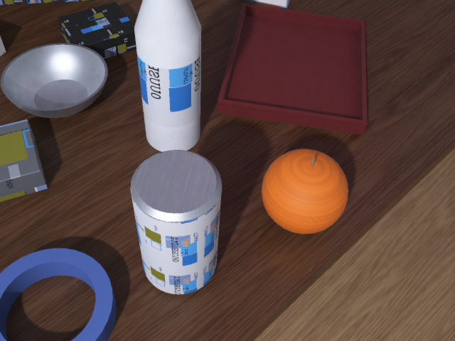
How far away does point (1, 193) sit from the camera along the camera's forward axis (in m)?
0.476

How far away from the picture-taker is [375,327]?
3.575 ft

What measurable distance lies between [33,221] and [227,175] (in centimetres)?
19.6

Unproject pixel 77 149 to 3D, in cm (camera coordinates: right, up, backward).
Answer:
(-16.1, 2.2, -53.2)

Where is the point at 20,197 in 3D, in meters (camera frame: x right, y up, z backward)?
(-0.204, -0.026, -0.489)

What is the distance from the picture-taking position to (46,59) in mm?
589

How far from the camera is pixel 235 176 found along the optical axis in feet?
1.705

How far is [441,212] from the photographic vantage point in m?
1.296

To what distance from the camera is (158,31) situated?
42.2cm

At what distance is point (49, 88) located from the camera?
584mm

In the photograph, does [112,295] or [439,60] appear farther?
[439,60]

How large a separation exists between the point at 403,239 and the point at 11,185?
1.013m

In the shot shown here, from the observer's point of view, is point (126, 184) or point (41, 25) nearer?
point (126, 184)

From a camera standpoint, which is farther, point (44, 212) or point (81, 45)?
point (81, 45)

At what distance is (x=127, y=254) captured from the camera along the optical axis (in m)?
0.455

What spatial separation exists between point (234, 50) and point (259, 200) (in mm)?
224

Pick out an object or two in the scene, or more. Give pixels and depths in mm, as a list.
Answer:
- tray (297, 69): 631 mm
- can (178, 219): 340 mm

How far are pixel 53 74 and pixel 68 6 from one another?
158 millimetres
